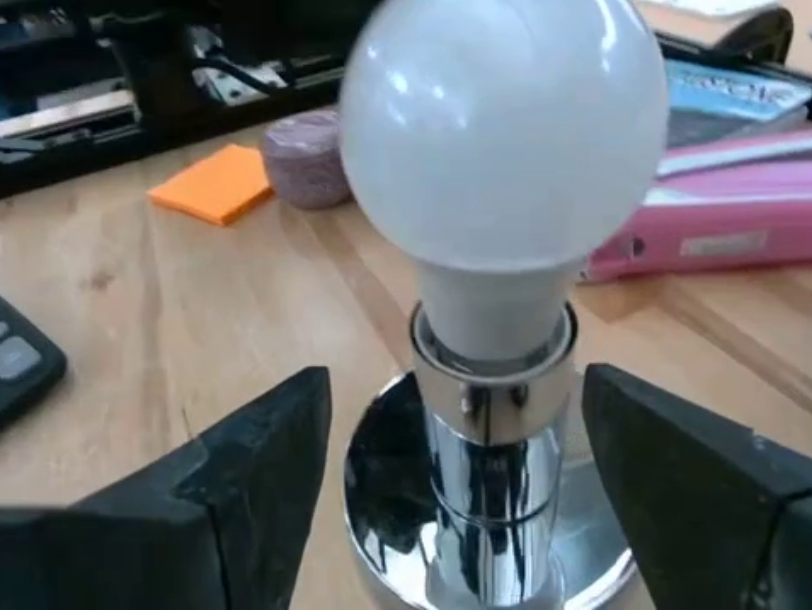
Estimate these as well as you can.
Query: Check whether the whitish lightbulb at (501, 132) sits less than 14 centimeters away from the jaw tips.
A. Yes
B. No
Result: A.
